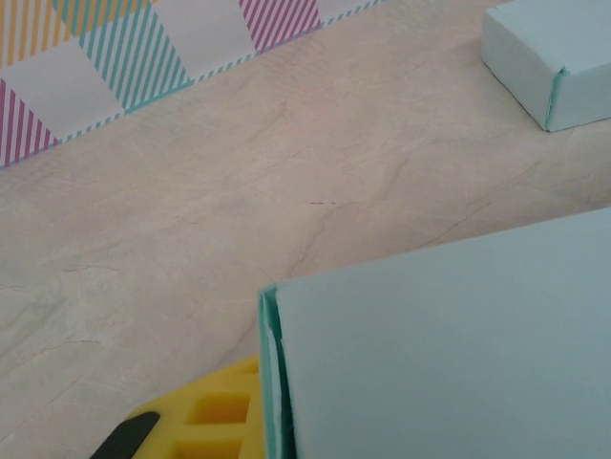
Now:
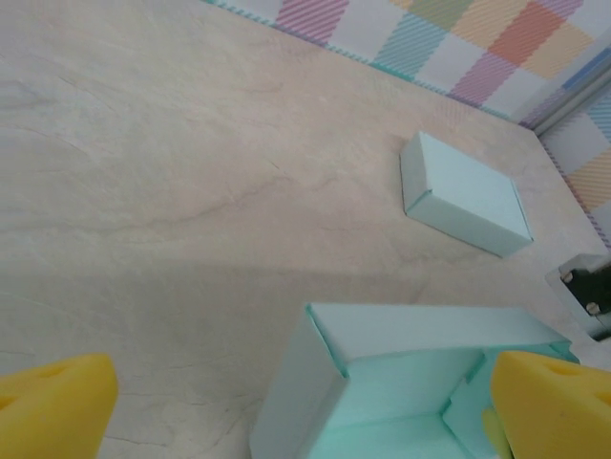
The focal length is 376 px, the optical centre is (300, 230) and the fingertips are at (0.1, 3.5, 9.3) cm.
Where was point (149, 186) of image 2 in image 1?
[172, 338]
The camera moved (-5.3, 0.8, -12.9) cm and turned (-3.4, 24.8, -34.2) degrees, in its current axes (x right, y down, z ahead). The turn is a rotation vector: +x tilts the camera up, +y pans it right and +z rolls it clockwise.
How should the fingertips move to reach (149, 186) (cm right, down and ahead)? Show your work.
In image 1: (172, 338)
Lens distortion: small
Corrected for the turn = (172, 338) rotated by (3.4, -24.8, 34.2) degrees = (-96, 169)
Shift in x = -96 - 149 = -245 px
Pixels from centre = -96 - 300 = -396 px
Depth = (focal length * move right - pixels from centre * move ahead) / shift = (376 * (-5.3) - (-396) * (-12.9)) / (-245) = (-1992.8 - 5108.4) / (-245) = -7101.2 / (-245) = 29.0 cm
Right of the camera = (x - centre x) * depth / focal length = (149 - 300) * 29.0 / 376 = -11.6 cm
Down from the camera = (y - centre y) * depth / focal length = (186 - 230) * 29.0 / 376 = -3.4 cm
Offset = (right, down, depth) - fingertips = (-11.6, -3.4, 29.0) - (0.1, 3.5, 9.3) = (-11.7, -6.9, 19.7) cm
If I closed now, would that point be between the fingertips? no
